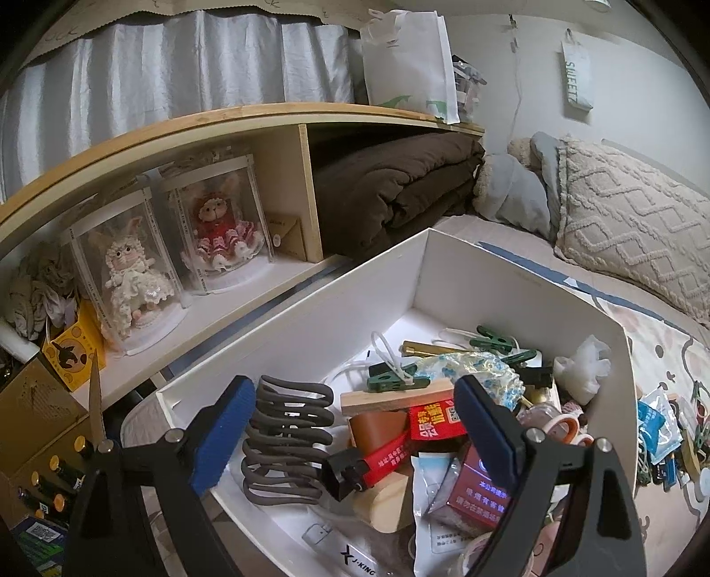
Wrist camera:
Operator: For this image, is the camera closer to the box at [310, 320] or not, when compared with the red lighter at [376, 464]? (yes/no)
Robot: no
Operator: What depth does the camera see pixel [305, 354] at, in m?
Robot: Close to 0.208 metres.
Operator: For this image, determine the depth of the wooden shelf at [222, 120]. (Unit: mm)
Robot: I'd say 254 millimetres.
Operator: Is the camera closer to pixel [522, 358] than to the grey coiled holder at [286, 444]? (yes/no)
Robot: no
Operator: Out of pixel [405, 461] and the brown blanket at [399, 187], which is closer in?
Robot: That's pixel [405, 461].
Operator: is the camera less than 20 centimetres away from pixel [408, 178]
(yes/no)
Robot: no
